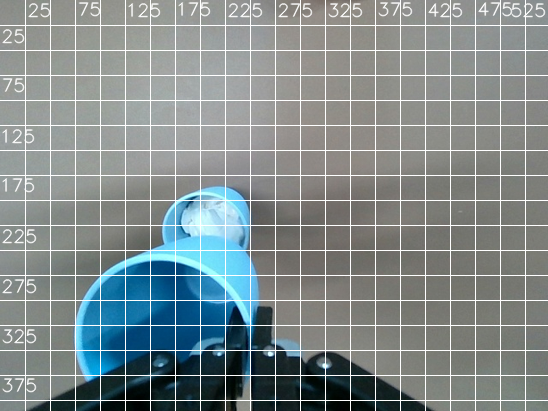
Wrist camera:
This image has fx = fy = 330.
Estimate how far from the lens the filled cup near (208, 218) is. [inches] Approximately 13.4 inches.
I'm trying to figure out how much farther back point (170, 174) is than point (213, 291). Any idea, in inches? Approximately 5.9 inches.
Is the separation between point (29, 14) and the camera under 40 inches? Yes.
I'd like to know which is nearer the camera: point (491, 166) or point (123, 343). Point (123, 343).
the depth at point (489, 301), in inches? Approximately 16.7 inches.
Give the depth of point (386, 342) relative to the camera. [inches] Approximately 17.3 inches.
